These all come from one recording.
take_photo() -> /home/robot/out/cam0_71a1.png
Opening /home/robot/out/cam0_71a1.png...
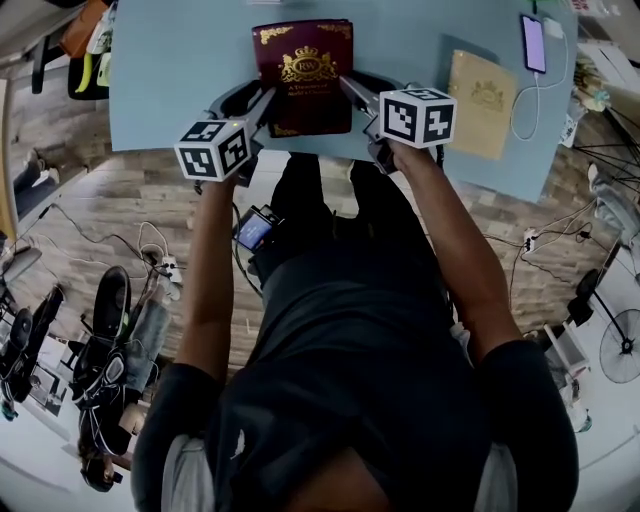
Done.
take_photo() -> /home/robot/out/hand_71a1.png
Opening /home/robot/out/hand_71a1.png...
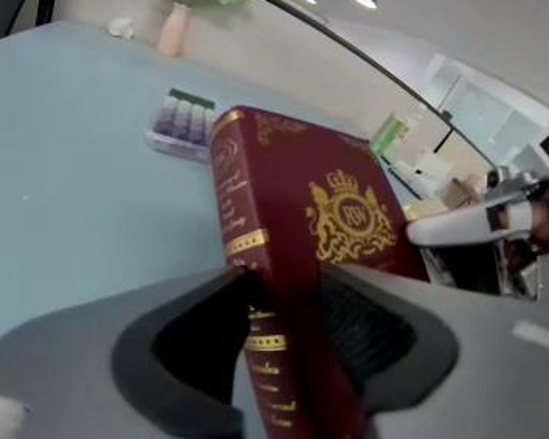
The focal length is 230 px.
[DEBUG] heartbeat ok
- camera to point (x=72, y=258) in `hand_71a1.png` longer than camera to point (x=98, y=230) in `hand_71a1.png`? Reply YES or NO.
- NO
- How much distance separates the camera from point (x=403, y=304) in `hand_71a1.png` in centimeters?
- 7.6 cm
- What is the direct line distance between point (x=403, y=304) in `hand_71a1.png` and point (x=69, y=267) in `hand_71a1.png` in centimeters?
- 18.6 cm
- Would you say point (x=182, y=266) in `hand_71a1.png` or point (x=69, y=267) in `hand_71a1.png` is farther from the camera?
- point (x=182, y=266) in `hand_71a1.png`
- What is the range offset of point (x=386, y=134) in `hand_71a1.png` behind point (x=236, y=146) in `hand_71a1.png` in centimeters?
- 50.8 cm
